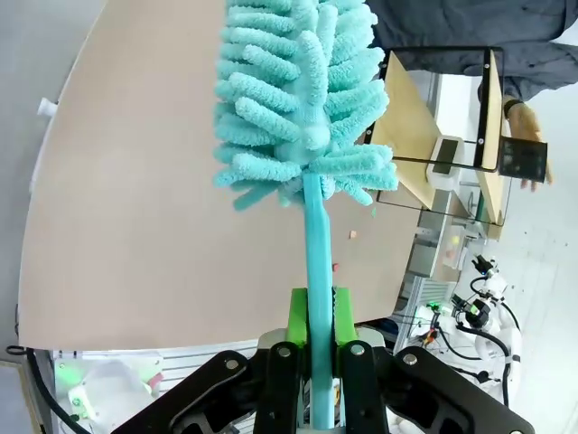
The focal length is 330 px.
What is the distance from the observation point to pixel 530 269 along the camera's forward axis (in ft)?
9.269

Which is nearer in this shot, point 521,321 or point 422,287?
point 422,287

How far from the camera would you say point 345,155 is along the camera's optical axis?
0.124 m

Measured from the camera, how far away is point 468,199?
231.9 centimetres

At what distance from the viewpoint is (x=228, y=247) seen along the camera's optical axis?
0.534 meters

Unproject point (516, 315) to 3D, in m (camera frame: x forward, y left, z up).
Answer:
(2.843, -2.444, -1.004)

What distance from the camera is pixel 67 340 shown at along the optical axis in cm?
34.4

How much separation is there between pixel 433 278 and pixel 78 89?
7.177 feet

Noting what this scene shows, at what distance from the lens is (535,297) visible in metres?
2.737

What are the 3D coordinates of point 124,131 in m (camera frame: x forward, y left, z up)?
(0.364, 0.207, 0.113)

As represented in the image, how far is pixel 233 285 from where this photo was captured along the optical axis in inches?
21.93

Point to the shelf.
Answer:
(442, 127)

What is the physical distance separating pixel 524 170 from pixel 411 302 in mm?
1713

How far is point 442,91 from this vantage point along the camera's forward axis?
1271mm

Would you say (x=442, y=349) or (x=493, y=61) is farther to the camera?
(x=442, y=349)

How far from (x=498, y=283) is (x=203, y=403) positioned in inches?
89.82

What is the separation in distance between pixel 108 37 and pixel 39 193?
0.670ft

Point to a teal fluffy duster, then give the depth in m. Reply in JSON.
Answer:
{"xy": [302, 99], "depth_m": 0.120}

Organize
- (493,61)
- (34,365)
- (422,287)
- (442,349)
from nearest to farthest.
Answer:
1. (493,61)
2. (34,365)
3. (422,287)
4. (442,349)
